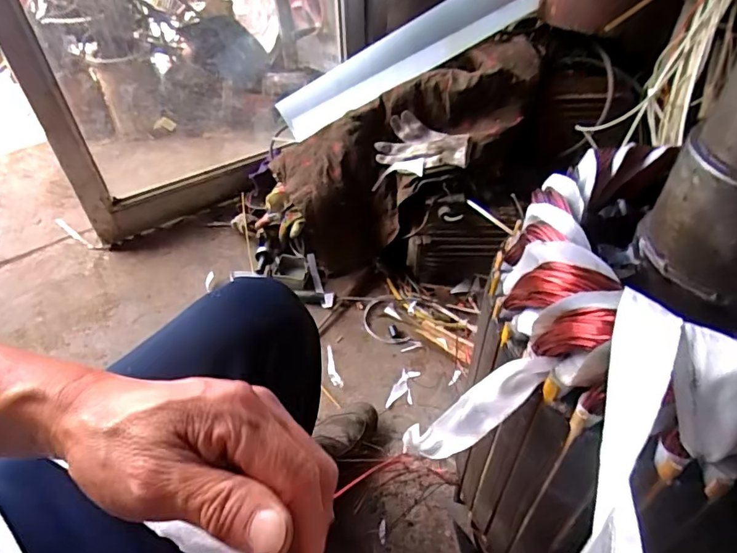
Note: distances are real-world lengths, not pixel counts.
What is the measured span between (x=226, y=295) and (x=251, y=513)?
26.1 cm

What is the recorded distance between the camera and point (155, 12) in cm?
156.2

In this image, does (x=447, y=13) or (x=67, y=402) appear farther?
(x=447, y=13)

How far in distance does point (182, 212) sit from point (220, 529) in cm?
119.9

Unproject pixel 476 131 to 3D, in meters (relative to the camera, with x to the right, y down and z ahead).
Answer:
(0.224, -0.301, 1.021)

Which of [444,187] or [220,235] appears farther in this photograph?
[220,235]

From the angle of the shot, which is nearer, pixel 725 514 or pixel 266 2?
pixel 725 514

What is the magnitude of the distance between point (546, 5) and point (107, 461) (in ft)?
3.911

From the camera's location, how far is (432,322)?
3.328ft

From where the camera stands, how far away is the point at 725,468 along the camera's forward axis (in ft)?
0.712

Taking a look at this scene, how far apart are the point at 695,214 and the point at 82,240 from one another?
133.8 cm

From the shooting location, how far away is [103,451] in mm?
201

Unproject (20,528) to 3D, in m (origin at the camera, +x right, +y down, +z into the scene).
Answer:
(-0.231, 0.166, 0.325)

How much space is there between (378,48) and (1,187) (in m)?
1.176

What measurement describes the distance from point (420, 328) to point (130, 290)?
66.4cm

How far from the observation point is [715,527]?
23.9 cm

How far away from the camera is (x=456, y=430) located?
0.989 feet

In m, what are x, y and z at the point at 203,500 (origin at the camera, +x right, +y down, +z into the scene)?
(-0.063, 0.086, 0.188)

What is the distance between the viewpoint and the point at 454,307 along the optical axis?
3.444 feet

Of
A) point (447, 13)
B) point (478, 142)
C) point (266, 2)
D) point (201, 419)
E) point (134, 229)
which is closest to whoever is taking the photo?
point (201, 419)

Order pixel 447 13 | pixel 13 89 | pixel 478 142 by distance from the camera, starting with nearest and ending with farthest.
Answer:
pixel 478 142 < pixel 447 13 < pixel 13 89

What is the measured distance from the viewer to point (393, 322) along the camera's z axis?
40.87 inches

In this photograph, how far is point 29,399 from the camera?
22.2 centimetres
